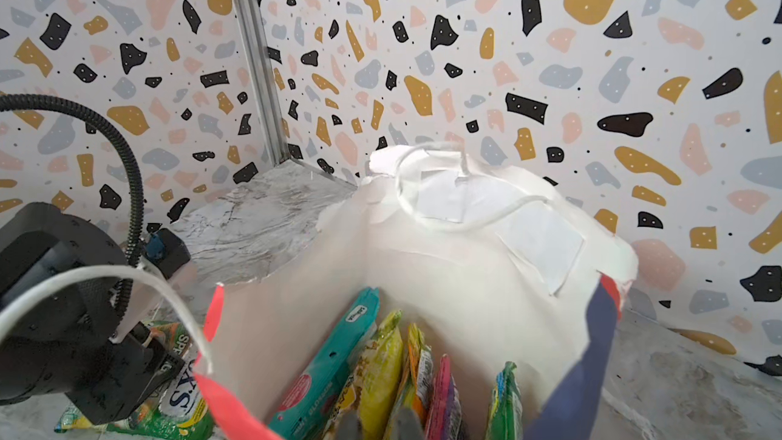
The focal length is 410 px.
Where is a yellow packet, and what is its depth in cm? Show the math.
Location: (368, 391)
Opposite edges: (345, 383), (392, 402)
Span in pixels = √((392 - 345)² + (402 - 383)²) = 51 px
Real span ≈ 3.6 cm
Depth = focal length × real span / span in pixels = 410 × 3.6 / 51 = 28.9 cm
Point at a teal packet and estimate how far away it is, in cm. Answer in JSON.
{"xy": [303, 411], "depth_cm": 27.8}
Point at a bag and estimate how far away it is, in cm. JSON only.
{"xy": [493, 237], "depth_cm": 25.6}
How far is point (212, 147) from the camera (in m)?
0.793
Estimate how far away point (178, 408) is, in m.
0.403
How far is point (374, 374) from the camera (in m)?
0.285
